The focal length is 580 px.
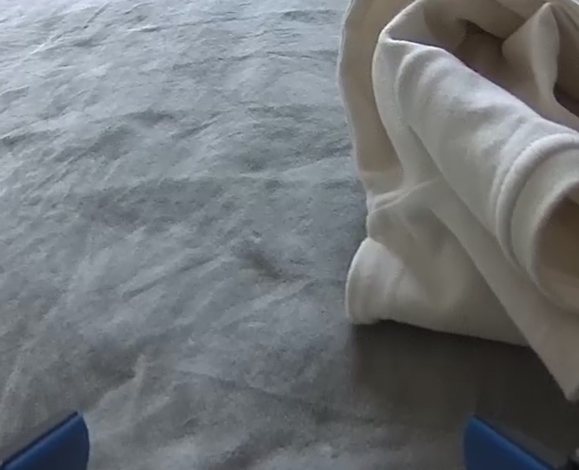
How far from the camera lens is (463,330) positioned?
0.200 metres

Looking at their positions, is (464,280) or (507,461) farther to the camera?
(464,280)

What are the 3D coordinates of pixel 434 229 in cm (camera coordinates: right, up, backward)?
(5.2, 0.2, -20.5)

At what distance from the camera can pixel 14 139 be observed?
1.110 feet

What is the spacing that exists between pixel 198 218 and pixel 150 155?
0.197 feet

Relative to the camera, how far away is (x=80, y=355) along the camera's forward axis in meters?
0.221

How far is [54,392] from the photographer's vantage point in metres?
0.211

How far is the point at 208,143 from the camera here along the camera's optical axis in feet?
0.994

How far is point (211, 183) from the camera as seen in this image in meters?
0.281

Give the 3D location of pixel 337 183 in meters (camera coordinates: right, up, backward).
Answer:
(0.022, 0.024, -0.271)

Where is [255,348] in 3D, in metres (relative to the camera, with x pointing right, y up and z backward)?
(-0.012, -0.042, -0.214)

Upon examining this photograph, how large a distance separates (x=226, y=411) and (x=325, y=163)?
134 millimetres

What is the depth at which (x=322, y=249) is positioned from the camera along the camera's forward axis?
0.245 metres

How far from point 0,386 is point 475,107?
0.209 meters

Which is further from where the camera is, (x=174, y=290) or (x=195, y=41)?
(x=195, y=41)

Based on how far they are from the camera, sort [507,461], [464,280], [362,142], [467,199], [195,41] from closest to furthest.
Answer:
[507,461]
[467,199]
[464,280]
[362,142]
[195,41]

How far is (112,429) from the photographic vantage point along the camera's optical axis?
0.647 feet

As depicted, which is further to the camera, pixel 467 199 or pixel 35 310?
pixel 35 310

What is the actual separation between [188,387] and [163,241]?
0.253 ft

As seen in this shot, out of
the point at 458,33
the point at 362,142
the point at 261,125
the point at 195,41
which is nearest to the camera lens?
the point at 458,33

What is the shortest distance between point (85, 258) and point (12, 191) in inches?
3.19

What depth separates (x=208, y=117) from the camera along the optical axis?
31.9cm

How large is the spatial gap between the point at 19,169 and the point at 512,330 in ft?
0.899
